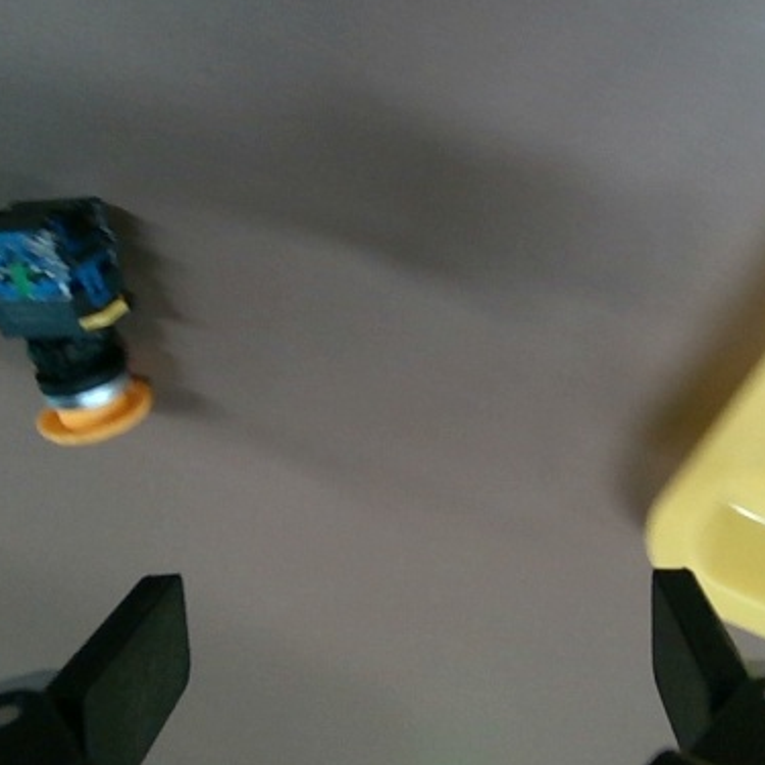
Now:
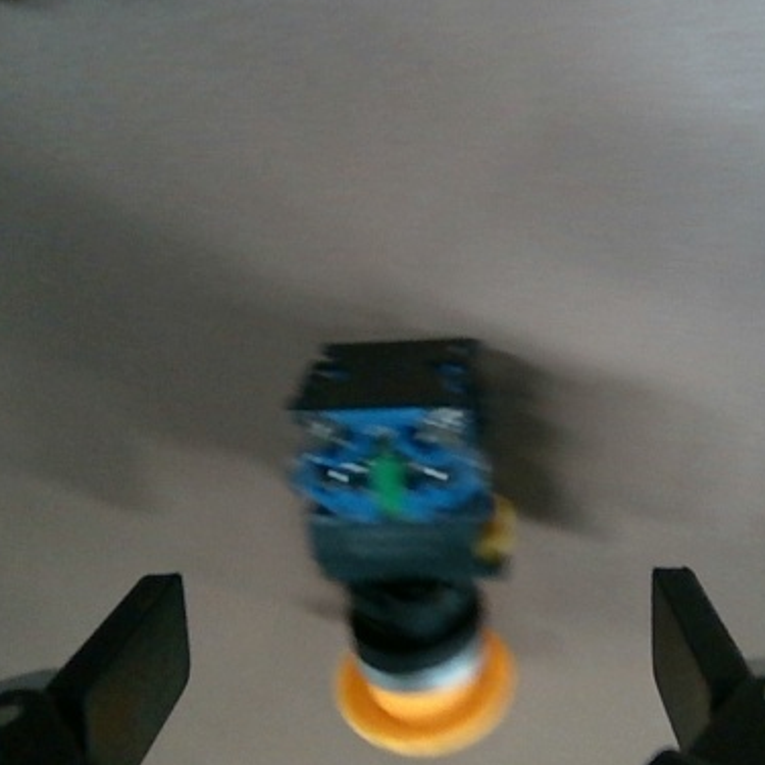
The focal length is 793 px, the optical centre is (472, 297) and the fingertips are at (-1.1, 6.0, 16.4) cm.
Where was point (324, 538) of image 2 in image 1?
out of view
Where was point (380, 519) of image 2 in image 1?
[20, 299]
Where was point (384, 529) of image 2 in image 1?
[23, 305]
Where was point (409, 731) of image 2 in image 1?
[75, 432]
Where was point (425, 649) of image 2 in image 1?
[74, 380]
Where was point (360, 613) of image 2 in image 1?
[36, 360]
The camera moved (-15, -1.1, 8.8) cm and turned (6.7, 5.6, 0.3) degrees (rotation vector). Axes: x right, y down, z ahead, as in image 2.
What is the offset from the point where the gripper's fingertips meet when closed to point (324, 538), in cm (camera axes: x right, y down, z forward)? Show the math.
Same point in image 1: out of view, so can't triangulate
Depth ≈ 14.7 cm
Right of the camera = (x − centre x) × depth ÷ focal length = (324 − 472) × 14.7 ÷ 793 = -2.7 cm
Down from the camera = (y − centre y) × depth ÷ focal length = (538 − 297) × 14.7 ÷ 793 = 4.5 cm
Offset = (right, down, depth) − fingertips = (-2.7, 4.5, 14.7) − (-1.1, 6.0, 16.4) = (-1.6, -1.5, -1.7) cm
Would the fingertips close on that exact spot? maybe
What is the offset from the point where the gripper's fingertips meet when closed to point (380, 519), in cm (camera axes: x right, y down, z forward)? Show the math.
Same point in image 1: (20, 299)
Lens distortion: small
Corrected for the turn = (20, 299) rotated by (-6.7, -5.6, -0.3) degrees = (-93, 398)
Disparity in x = -93 − 380 = -473 px
Pixels from centre = -93 − 472 = -565 px
Depth = (focal length × move right − pixels from centre × move ahead) ÷ disparity = (793 × (-15) − (-565) × 8.8) ÷ (-473) = (-11895 − (-4972)) ÷ (-473) = -6923 ÷ (-473) = 14.6 cm
Right of the camera = (x − centre x) × depth ÷ focal length = (380 − 472) × 14.6 ÷ 793 = -1.7 cm
Down from the camera = (y − centre y) × depth ÷ focal length = (519 − 297) × 14.6 ÷ 793 = 4.1 cm
Offset = (right, down, depth) − fingertips = (-1.7, 4.1, 14.6) − (-1.1, 6.0, 16.4) = (-0.6, -1.9, -1.8) cm
Would the fingertips close on that exact spot? no
